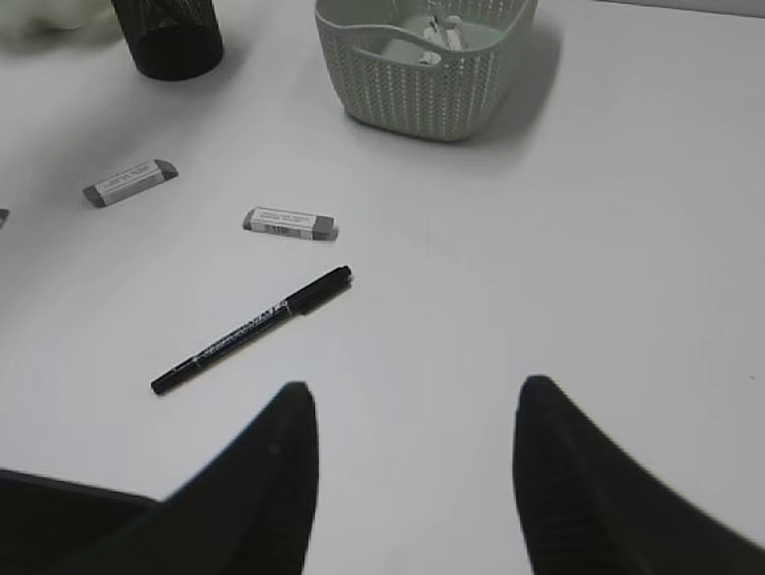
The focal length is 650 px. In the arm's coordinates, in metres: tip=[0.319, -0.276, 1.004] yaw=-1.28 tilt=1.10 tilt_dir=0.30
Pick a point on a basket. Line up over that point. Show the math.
Basket: pixel (424, 78)
Going straight down, the gripper lands: below the image
Gap right in the image ≈ 0.005 m
Gap up in the image ≈ 0.348 m
Image right, in the arm's axes = (cos(yaw), sin(yaw)) = (cos(-1.28), sin(-1.28)) = (0.287, -0.958)
Image up, in the arm's axes = (-sin(yaw), cos(yaw)) = (0.958, 0.287)
Move = gap right × image right + gap up × image up = 0.005 × (0.287, -0.958) + 0.348 × (0.958, 0.287) = (0.335, 0.095) m
New position = tip + move = (0.319, -0.276) + (0.335, 0.095) = (0.654, -0.181) m
Distance to move = √(0.335² + 0.095²) = 0.348 m
Lined up before moving (within 0.02 m)? 0.348 ≥ 0.02, so no
